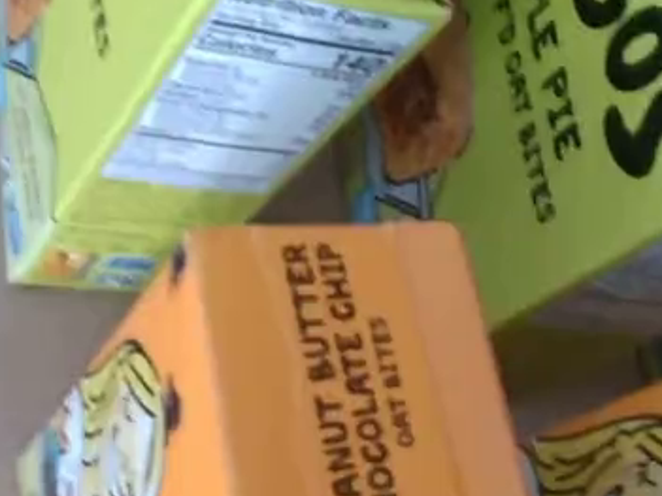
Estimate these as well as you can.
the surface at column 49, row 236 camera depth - 28 cm
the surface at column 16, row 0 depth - 30 cm
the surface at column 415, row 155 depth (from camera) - 33 cm
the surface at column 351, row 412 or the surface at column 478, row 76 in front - the surface at column 351, row 412
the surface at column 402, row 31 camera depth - 22 cm
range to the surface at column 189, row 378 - 17 cm
